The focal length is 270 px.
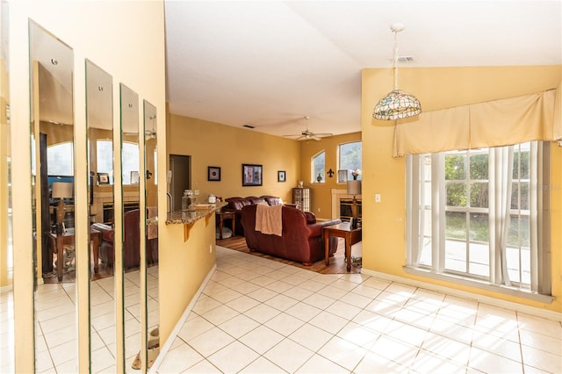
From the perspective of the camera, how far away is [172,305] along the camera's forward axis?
2285mm

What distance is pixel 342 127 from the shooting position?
7680 mm

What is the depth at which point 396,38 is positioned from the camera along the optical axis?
2.66 meters

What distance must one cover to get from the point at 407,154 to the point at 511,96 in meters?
1.13

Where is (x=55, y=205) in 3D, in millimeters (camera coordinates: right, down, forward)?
(-835, 70, 988)

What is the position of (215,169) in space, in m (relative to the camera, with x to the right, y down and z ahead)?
(-1.75, -0.48, 7.11)

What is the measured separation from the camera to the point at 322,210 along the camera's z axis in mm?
9180

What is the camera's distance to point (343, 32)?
2.69 metres

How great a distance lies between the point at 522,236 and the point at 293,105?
4.16 m

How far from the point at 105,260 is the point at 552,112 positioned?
3.73 meters

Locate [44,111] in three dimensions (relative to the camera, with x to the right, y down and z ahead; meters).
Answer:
(-0.82, -0.26, 0.93)

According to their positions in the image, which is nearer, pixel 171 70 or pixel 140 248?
pixel 140 248

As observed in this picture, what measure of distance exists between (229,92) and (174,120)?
227cm

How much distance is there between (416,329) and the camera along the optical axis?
7.98 feet

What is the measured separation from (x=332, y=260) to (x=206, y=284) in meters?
2.14

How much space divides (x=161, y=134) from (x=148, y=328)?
1.43 m

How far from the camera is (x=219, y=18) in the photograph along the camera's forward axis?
2.51m

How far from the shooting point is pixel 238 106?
18.1ft

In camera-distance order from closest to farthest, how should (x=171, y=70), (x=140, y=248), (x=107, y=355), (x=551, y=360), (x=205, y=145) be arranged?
1. (x=107, y=355)
2. (x=140, y=248)
3. (x=551, y=360)
4. (x=171, y=70)
5. (x=205, y=145)

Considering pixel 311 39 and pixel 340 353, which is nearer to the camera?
pixel 340 353

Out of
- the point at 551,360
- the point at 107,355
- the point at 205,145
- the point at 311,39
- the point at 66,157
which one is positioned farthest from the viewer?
the point at 205,145

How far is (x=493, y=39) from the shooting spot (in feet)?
7.84
